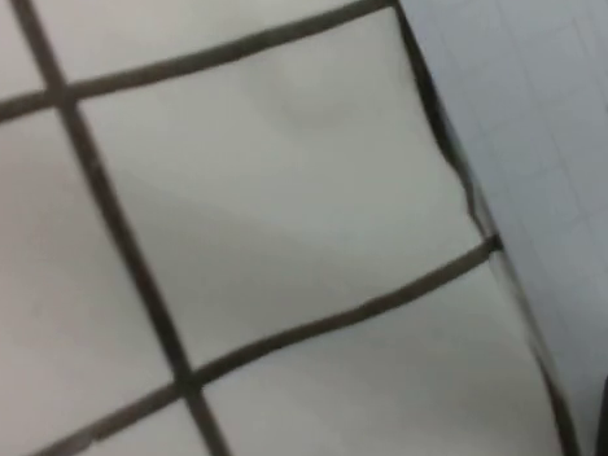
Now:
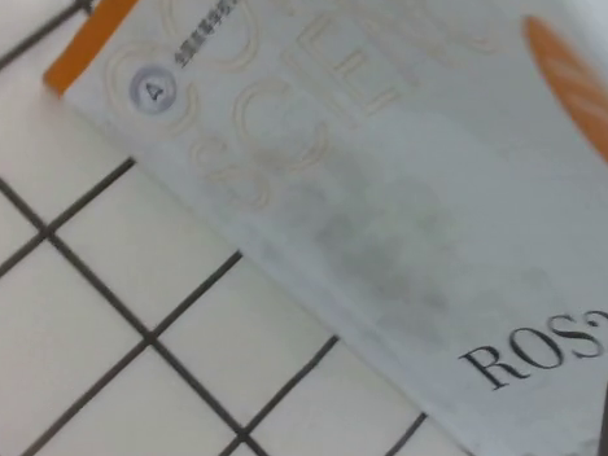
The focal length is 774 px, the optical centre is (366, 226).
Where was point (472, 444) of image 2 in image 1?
out of view
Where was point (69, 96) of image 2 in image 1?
out of view
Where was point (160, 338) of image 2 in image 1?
out of view
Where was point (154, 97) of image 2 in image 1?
out of view
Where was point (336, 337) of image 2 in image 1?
out of view
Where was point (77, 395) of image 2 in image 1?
out of view
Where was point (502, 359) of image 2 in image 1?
out of view
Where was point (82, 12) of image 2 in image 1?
out of view
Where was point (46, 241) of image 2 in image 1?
out of view
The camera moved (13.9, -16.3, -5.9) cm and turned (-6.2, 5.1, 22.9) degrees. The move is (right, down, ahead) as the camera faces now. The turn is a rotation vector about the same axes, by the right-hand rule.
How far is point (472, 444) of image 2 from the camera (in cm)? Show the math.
In image 1: out of view, so can't triangulate
Depth ≈ 24.5 cm
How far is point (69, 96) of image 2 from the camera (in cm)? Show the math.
In image 1: out of view, so can't triangulate
Depth ≈ 20.1 cm
